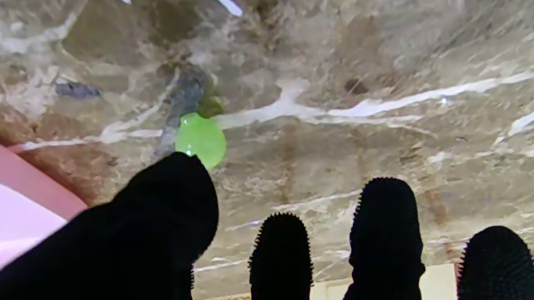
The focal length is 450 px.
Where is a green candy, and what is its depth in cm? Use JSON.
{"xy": [199, 136], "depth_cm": 16.2}
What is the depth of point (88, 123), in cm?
16.8
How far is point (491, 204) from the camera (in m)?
0.265
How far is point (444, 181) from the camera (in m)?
0.233
